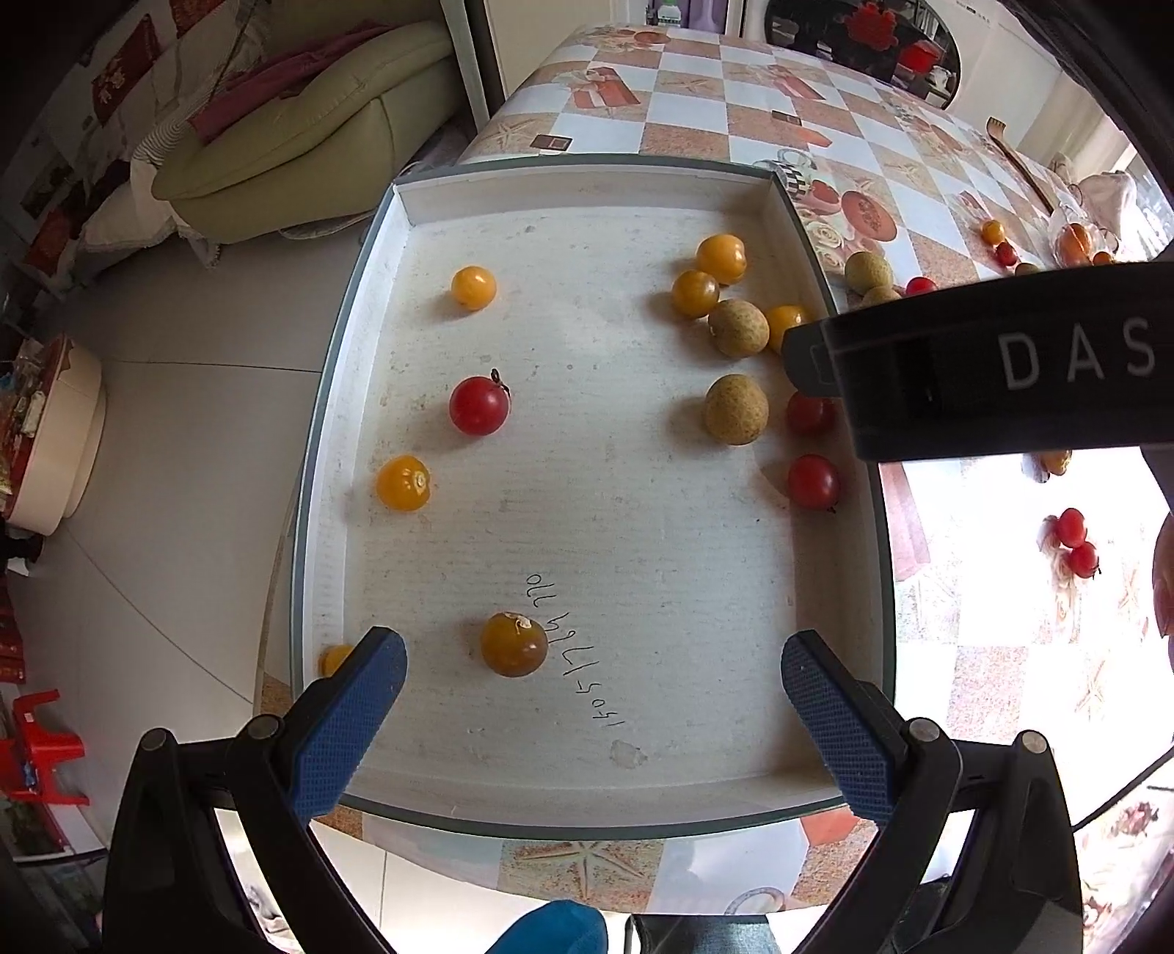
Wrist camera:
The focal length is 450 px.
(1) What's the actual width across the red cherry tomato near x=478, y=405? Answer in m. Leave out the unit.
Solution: 0.023
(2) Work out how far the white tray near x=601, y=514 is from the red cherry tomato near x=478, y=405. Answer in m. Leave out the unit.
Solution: 0.061
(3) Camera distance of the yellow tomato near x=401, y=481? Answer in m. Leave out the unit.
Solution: 0.157
